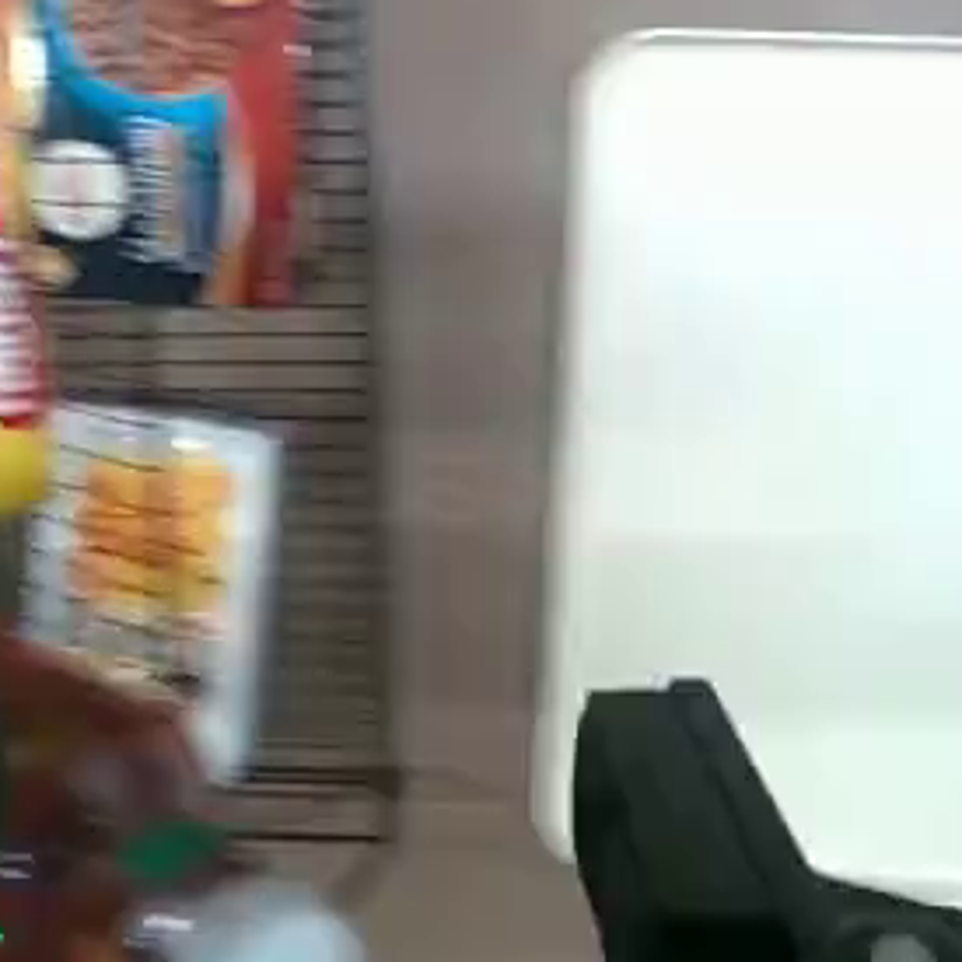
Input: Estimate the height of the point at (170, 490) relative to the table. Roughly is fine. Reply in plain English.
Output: Relative to the table, the height of the point at (170, 490) is 5 centimetres.
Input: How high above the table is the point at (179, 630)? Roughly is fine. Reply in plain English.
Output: Relative to the table, the height of the point at (179, 630) is 5 centimetres.
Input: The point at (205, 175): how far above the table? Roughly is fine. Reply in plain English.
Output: The point at (205, 175) is 6 centimetres above the table.
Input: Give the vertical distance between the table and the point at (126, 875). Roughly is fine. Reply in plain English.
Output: Relative to the table, the height of the point at (126, 875) is 28 centimetres.
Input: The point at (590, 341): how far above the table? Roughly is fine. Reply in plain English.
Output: Relative to the table, the height of the point at (590, 341) is 0 centimetres.
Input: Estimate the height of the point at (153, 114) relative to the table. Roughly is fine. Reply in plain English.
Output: Relative to the table, the height of the point at (153, 114) is 6 centimetres.
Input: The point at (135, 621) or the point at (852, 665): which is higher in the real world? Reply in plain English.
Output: Of the point at (135, 621) and the point at (852, 665), the point at (135, 621) is higher.
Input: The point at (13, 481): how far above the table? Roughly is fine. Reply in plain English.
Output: The point at (13, 481) is 21 centimetres above the table.
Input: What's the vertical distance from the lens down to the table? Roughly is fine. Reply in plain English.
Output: The lens's height over the table is 59 centimetres.
